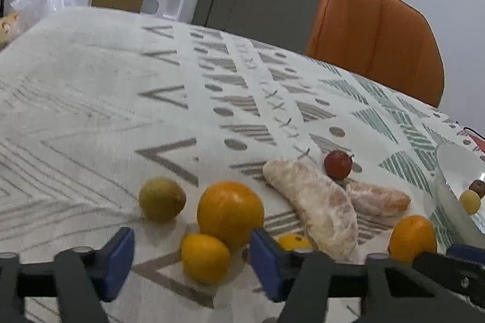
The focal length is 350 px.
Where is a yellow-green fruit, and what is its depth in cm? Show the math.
Pixel: (162, 198)
Opposite edges: (141, 208), (182, 189)
Size in the image = sqrt((182 - 141)^2 + (208 - 189)^2) = 45 px
Real size ≈ 2.4 cm
Distance from the camera = focal length * real size / size in the image = 350 * 2.4 / 45 = 18.7 cm
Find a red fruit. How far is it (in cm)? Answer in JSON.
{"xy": [338, 164], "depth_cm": 26.7}
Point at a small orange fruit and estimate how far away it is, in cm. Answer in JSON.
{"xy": [229, 208], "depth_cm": 17.8}
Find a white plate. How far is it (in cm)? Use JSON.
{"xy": [454, 170], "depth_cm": 32.6}
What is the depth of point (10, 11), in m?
1.481
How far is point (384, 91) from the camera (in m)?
0.512
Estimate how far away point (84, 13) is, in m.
0.419
